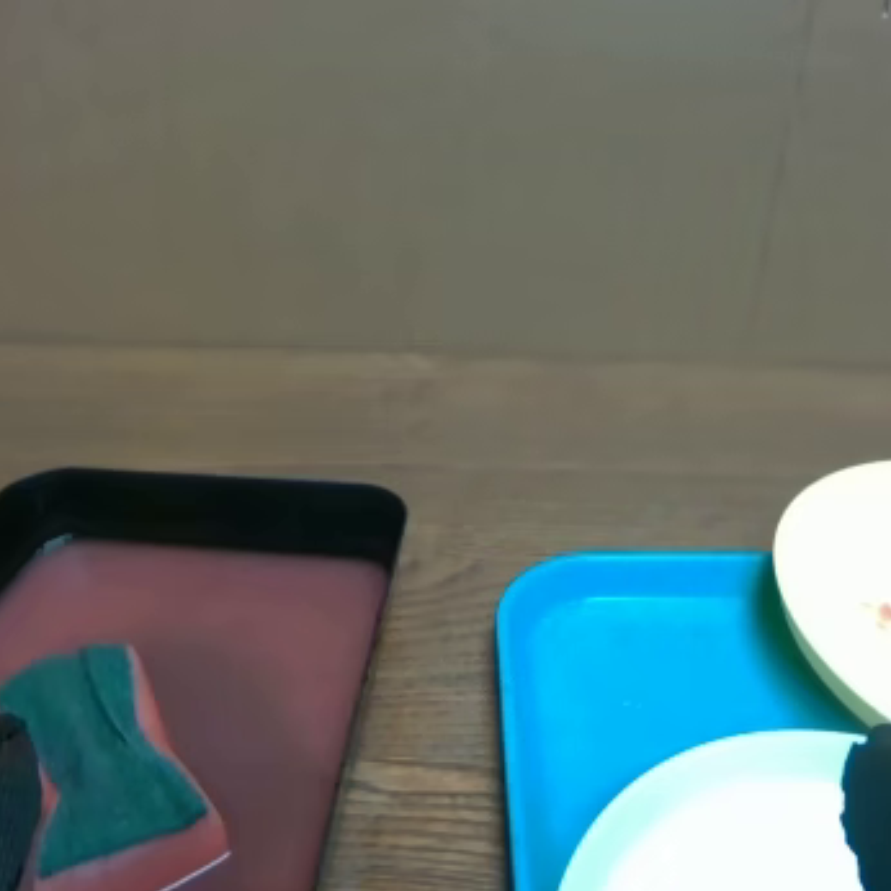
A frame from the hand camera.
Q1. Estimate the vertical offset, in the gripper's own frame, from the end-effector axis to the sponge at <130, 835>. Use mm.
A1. 129 mm down

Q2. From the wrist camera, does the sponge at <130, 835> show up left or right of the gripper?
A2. Left

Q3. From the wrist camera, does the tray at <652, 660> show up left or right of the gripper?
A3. Right

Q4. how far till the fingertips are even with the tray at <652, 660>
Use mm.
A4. Approximately 198 mm

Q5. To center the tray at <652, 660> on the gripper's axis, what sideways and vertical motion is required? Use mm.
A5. 84 mm right, 147 mm down

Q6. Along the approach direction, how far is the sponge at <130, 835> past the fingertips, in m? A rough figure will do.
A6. Approximately 0.10 m

